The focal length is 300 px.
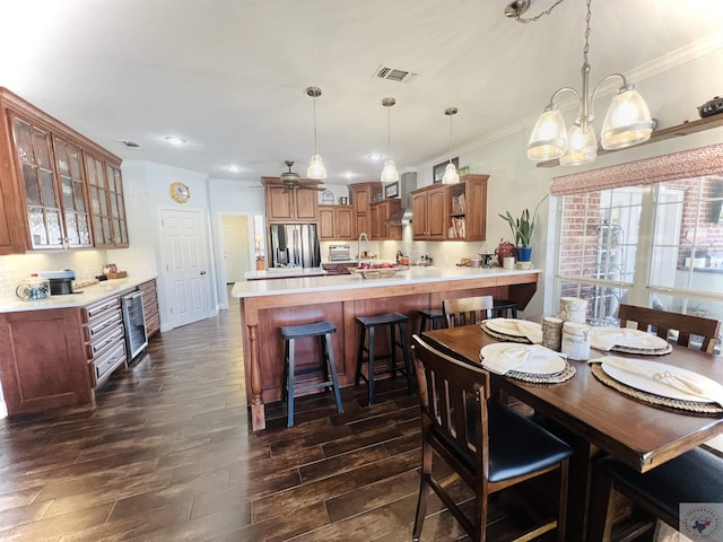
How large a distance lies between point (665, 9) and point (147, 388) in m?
4.73

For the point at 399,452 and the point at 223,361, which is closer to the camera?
the point at 399,452

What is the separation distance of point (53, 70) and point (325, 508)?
11.1ft

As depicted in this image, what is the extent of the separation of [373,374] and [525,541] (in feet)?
4.78

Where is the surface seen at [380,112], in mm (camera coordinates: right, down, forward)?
(188, -1602, 3045)

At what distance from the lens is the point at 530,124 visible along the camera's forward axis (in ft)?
11.0

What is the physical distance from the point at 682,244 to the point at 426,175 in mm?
3565

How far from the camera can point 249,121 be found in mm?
3191

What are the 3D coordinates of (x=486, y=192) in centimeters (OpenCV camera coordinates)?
(166, -104, 402)

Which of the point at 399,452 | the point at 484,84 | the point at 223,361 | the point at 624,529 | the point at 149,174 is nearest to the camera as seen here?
the point at 624,529

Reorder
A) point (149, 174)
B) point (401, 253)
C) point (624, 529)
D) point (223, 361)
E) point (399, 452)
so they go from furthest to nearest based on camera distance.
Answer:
point (401, 253) > point (149, 174) > point (223, 361) > point (399, 452) > point (624, 529)

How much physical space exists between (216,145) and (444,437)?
166 inches

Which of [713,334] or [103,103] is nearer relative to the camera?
[713,334]

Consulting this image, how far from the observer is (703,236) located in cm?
219

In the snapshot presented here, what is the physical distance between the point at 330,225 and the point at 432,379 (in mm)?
5544

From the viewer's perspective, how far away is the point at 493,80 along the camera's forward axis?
8.05 ft

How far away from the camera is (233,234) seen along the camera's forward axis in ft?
30.4

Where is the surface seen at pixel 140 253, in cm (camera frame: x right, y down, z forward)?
(-346, -27, 473)

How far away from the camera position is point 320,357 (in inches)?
109

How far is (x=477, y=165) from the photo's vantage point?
4.12 metres

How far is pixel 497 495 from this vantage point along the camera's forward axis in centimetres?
165

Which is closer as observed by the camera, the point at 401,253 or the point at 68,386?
the point at 68,386

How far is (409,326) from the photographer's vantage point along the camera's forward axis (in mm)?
3133
